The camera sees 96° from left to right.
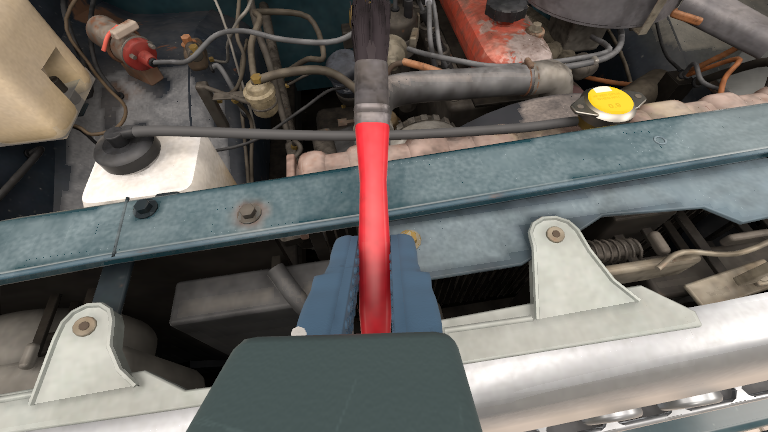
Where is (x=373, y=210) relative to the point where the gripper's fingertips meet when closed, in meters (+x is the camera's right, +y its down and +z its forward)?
(-0.001, -0.019, -0.009)

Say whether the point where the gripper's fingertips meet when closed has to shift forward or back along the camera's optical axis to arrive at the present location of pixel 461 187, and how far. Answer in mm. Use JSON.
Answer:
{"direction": "forward", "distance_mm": 86}

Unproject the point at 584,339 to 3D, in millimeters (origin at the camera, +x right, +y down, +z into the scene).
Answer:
(126, 78, 219)

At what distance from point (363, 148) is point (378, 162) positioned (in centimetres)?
1.0

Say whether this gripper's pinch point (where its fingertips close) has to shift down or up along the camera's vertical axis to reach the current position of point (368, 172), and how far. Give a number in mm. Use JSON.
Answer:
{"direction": "up", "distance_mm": 37}

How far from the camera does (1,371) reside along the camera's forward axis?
276 mm

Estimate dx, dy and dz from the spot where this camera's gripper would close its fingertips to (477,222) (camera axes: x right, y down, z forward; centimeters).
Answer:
(7.3, -1.2, 8.7)

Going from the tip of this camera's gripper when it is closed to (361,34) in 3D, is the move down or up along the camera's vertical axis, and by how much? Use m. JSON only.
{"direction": "up", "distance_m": 0.115}

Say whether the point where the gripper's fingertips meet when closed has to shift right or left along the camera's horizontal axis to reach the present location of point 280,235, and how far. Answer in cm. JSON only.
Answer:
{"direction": "left", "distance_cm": 6.9}

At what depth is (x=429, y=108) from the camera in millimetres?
677

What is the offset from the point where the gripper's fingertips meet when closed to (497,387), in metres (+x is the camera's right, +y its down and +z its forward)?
(0.072, 0.086, 0.041)

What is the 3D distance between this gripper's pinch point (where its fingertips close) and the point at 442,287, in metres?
0.443

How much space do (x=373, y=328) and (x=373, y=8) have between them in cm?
17.2

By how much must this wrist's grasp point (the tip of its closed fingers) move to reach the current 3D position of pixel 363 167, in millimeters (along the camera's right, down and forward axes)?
(-5, -40, -3)

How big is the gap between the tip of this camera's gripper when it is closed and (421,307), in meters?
0.064

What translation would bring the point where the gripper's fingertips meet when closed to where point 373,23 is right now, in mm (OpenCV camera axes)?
(-2, -123, 24)

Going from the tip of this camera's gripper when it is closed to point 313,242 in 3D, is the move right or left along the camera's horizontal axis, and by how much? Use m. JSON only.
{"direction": "left", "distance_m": 0.056}

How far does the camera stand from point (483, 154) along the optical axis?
271mm

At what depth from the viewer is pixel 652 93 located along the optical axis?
69.9 cm
